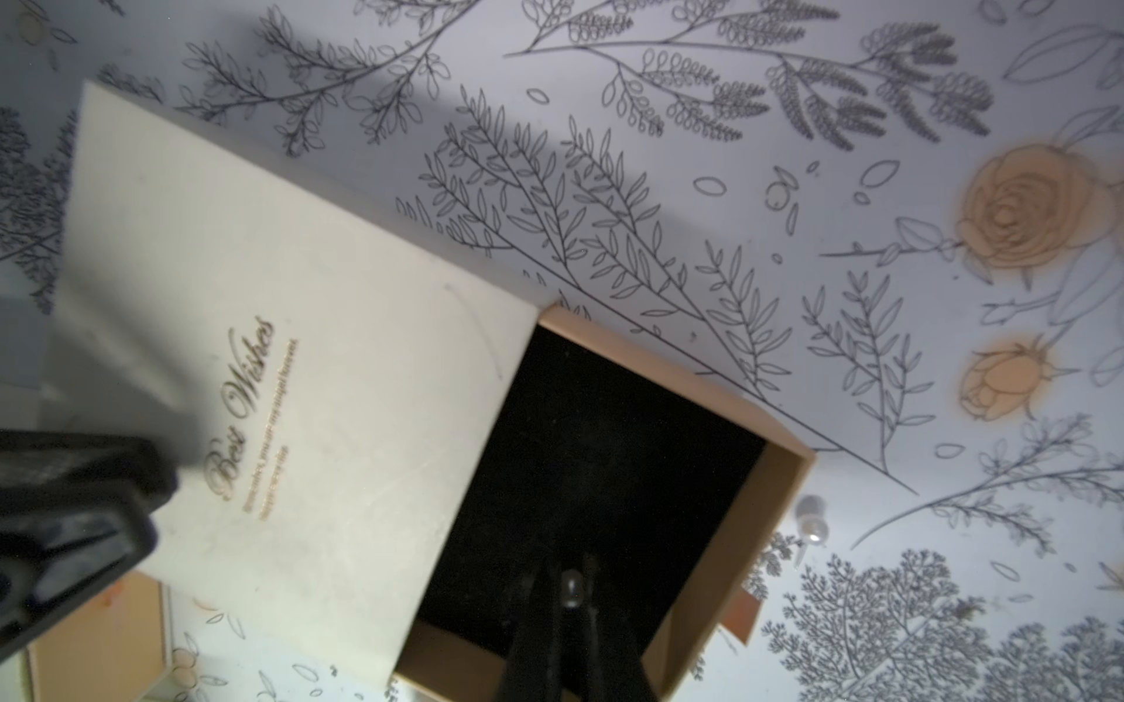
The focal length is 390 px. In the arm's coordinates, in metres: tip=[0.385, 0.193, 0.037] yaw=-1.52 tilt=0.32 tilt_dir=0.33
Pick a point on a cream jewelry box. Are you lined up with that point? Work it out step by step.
Cream jewelry box: pixel (275, 330)
Where the gripper would land: (573, 550)
Offset right in the picture ≈ -0.059 m
Offset up in the picture ≈ 0.056 m
Picture right, in the arm's axes = (cos(yaw), sin(yaw)) = (cos(-1.52), sin(-1.52)) = (0.051, -0.999)
Picture up, in the arm's axes = (-sin(yaw), cos(yaw)) = (0.999, 0.051)
Move = offset right × picture right + offset up × picture up = -0.059 × (0.051, -0.999) + 0.056 × (0.999, 0.051) = (0.053, 0.062) m
Goal = tip + move = (0.385, 0.193) + (0.053, 0.062) = (0.438, 0.255) m
Length of the move = √(0.053² + 0.062²) = 0.082 m
Lined up (within 0.02 m)? 0.082 ≥ 0.02, so no
